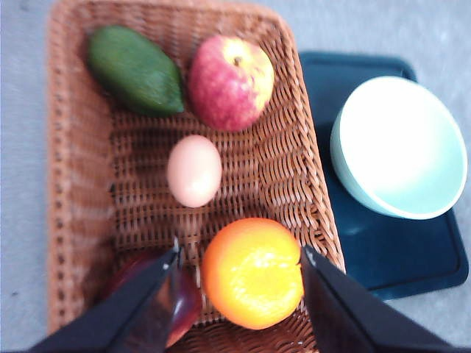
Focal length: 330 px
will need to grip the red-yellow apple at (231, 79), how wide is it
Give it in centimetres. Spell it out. Seven centimetres
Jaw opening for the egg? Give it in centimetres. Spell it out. Four centimetres
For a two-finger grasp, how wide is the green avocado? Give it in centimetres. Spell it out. Five centimetres
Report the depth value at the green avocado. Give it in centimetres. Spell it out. Twenty-five centimetres
